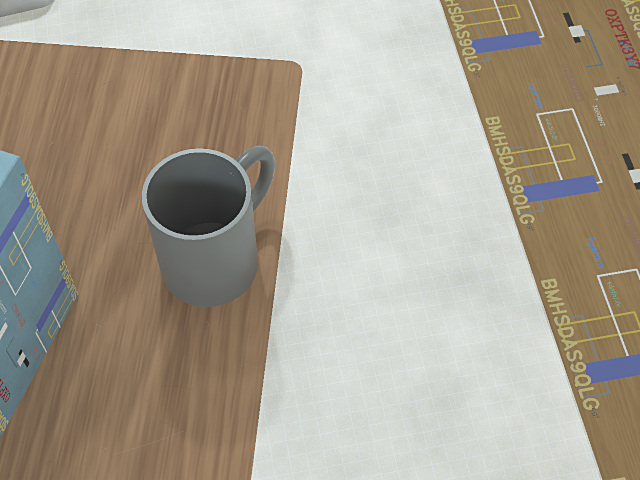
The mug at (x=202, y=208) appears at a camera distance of 71 cm.
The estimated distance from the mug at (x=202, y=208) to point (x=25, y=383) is 17 cm.
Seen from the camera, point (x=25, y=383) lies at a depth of 66 cm.
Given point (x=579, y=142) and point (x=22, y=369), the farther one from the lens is point (x=579, y=142).
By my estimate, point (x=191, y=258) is 64 cm from the camera.
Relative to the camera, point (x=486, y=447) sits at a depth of 65 cm.
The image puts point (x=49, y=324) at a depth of 67 cm.
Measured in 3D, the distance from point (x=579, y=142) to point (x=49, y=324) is 139 cm.
